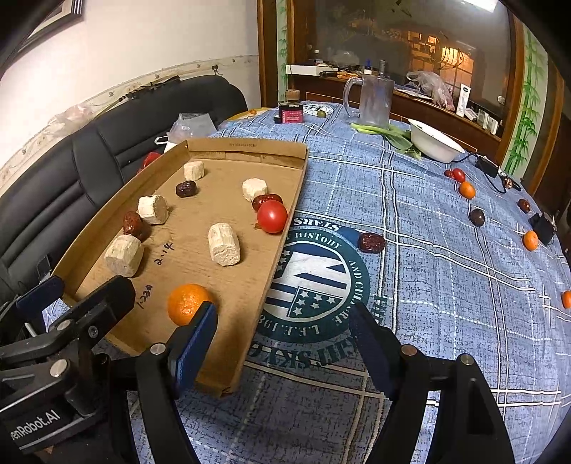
the date seen at 371,243 depth (from camera) (cm): 19.5
the cardboard tray seen at 285,228 depth from viewpoint (cm): 17.9
the point at 261,125 distance from lens (cm): 43.8
real distance the cardboard tray seen at 285,228 to the date seen at 371,243 (cm): 8.4
depth to the point at 432,184 (cm): 28.7
